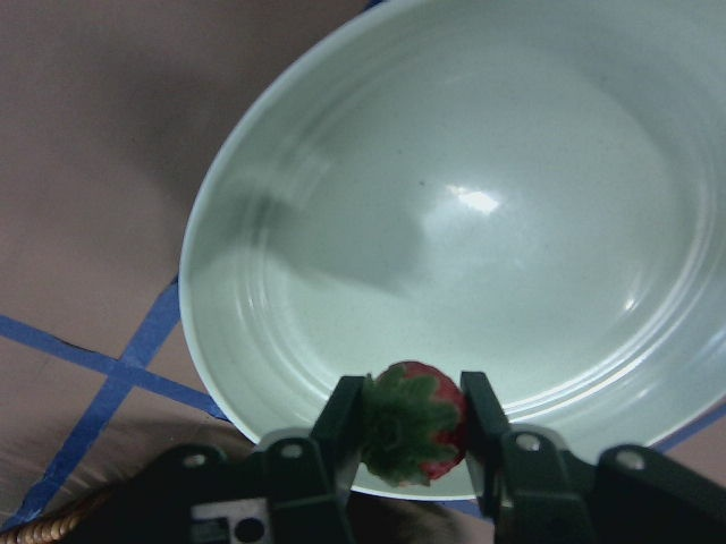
1. What planar move lines the claw up with the plate @ (474, 186), no forward motion?
right 0.019m, then up 0.062m
2. How far must the jaws travel forward to reach the level of the plate @ (474, 186)?
0.013m
